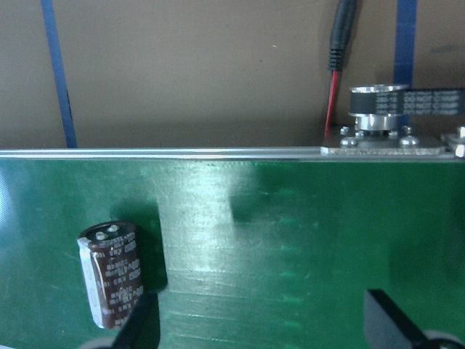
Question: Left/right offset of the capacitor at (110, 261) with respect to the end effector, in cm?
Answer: 7.7 centimetres left

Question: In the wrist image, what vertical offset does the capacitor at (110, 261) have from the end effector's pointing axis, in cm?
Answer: 1.1 centimetres up

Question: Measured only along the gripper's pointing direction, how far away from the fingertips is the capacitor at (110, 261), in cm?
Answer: 1.9 centimetres

